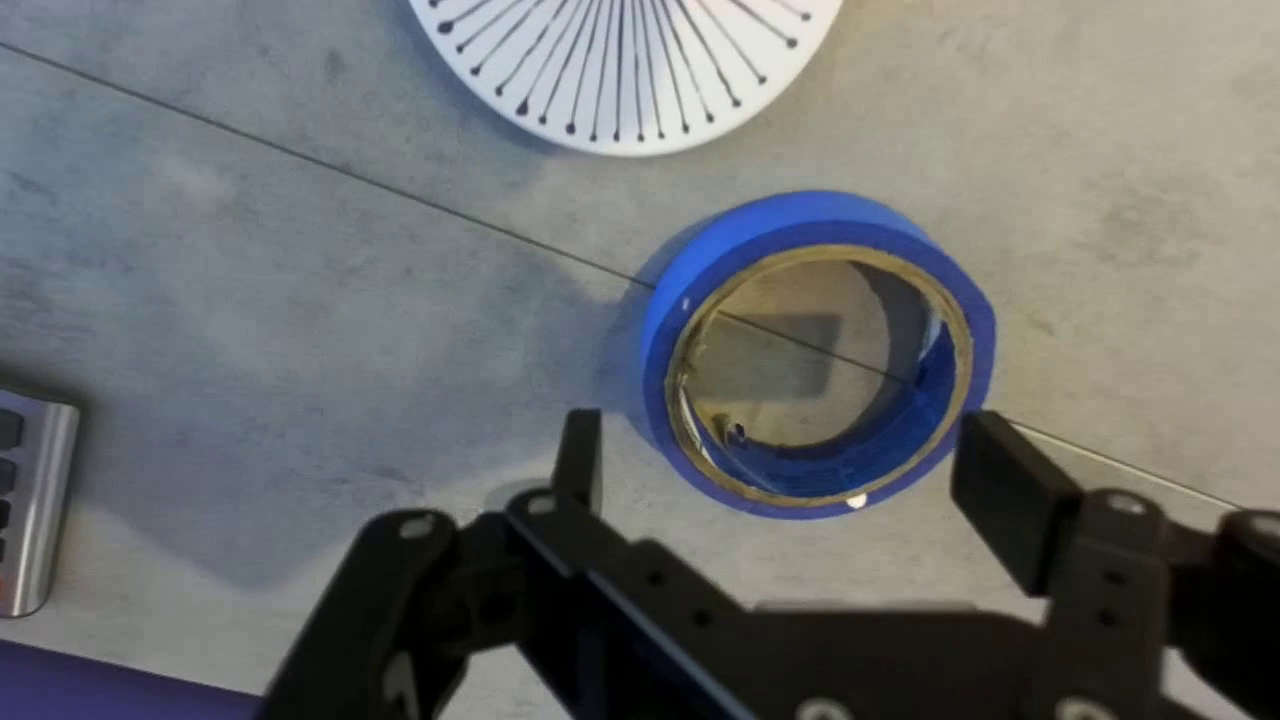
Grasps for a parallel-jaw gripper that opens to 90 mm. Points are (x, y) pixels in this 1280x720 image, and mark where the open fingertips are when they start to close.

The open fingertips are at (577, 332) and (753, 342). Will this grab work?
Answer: Yes

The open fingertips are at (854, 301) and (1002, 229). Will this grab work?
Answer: Yes

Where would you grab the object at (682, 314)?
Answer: [[627, 425], [726, 384]]

